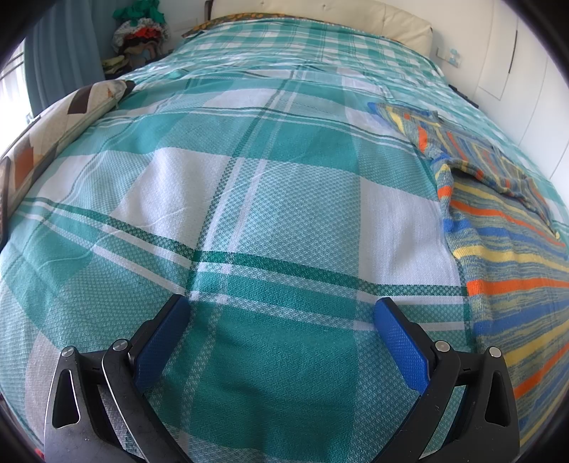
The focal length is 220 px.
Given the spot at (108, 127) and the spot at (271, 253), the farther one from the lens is the spot at (108, 127).
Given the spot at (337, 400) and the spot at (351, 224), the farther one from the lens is the spot at (351, 224).
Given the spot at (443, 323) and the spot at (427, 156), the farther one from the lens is the spot at (427, 156).
